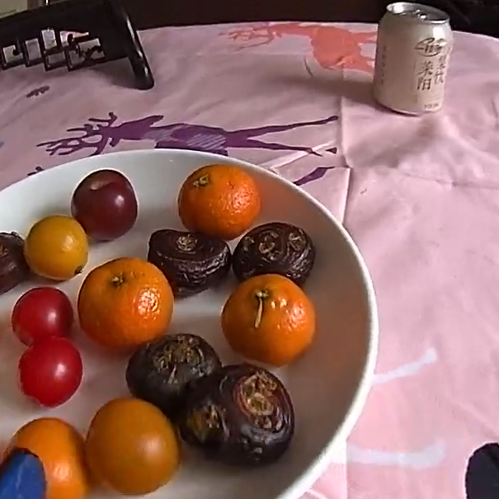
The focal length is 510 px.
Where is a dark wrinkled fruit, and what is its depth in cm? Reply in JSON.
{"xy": [236, 414], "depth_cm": 18.4}
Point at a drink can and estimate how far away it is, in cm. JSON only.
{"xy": [415, 38], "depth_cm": 35.2}
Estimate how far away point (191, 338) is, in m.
0.219
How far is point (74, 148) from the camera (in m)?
0.378
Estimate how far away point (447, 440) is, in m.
0.207
